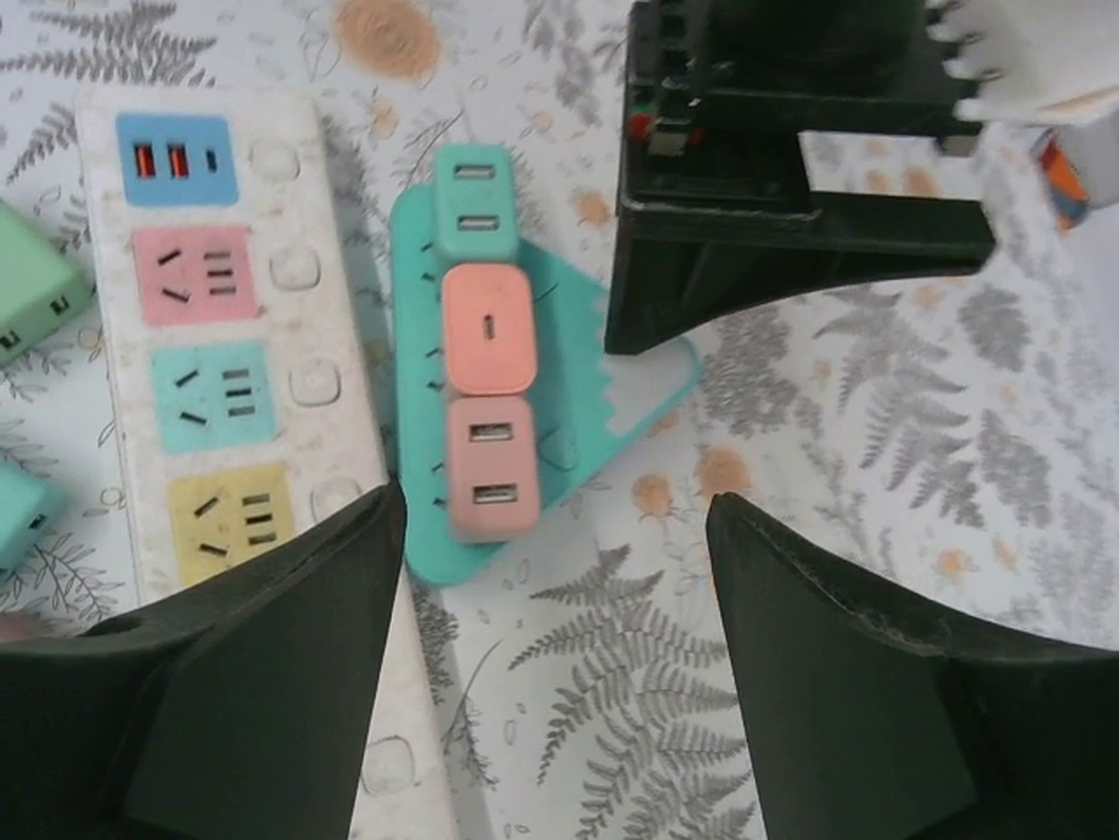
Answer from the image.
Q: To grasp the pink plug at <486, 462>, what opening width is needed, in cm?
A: About 2.7 centimetres
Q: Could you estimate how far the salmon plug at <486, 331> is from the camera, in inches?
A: About 8.3 inches
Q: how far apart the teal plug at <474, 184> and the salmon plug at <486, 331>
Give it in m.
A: About 0.050 metres
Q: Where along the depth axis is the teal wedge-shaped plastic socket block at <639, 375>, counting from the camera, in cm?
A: About 26.3 centimetres
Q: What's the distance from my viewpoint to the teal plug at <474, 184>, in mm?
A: About 221 millimetres
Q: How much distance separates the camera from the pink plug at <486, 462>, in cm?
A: About 20.4 centimetres
